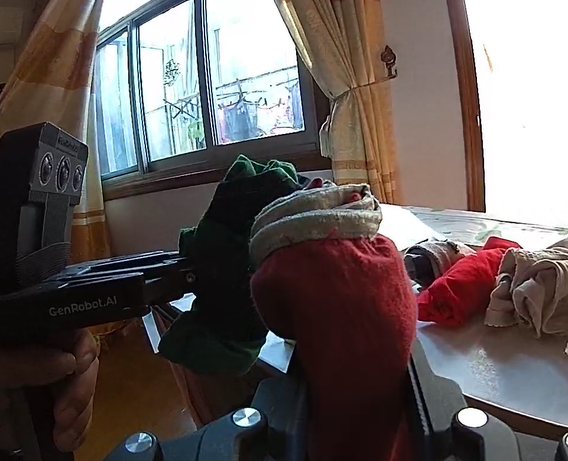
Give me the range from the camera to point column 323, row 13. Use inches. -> 41.9 in
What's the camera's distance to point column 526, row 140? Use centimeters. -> 198.8 cm
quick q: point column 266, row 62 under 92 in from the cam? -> yes
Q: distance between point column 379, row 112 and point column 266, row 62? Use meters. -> 0.550 m
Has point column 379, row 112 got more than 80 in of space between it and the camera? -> no
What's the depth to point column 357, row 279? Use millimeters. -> 101 mm
